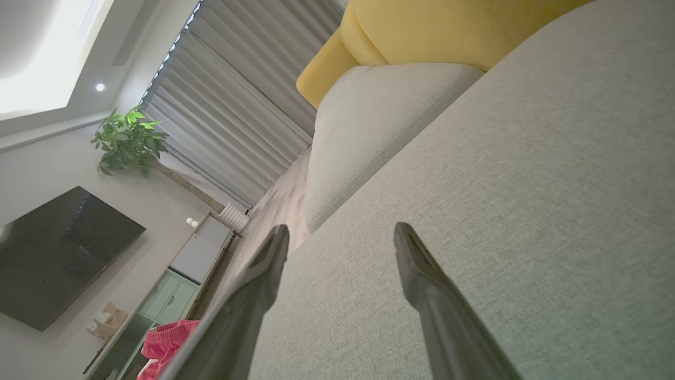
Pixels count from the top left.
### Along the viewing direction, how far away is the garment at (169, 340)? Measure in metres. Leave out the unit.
0.431

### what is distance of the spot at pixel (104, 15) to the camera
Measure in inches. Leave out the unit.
91.7

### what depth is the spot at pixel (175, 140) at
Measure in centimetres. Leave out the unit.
364.1

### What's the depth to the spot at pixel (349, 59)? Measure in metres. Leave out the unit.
2.468

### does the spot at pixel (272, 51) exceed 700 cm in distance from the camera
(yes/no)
no

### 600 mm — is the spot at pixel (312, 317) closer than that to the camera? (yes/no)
yes

